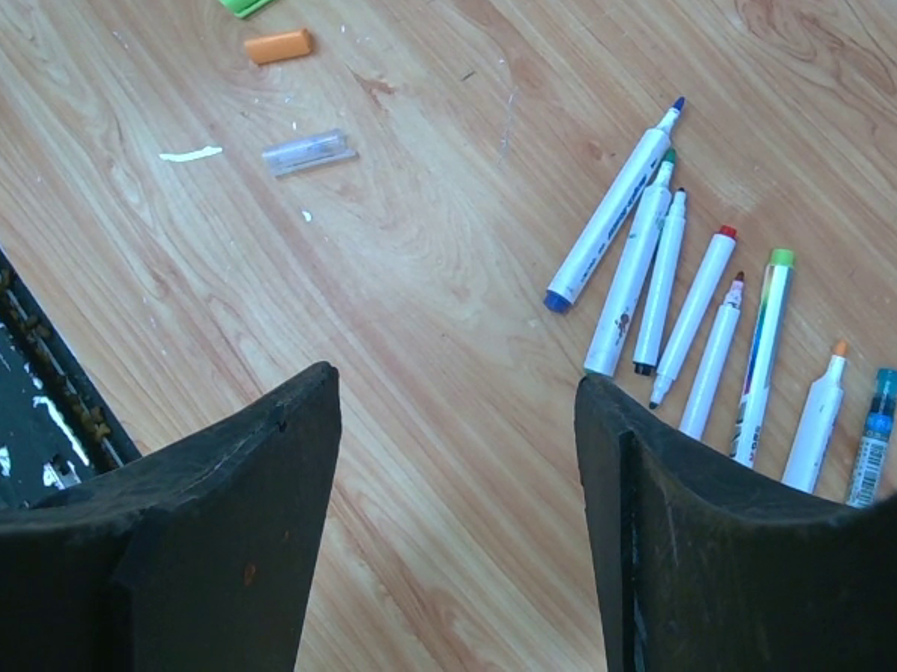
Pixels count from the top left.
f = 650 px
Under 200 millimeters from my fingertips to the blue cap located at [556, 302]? yes
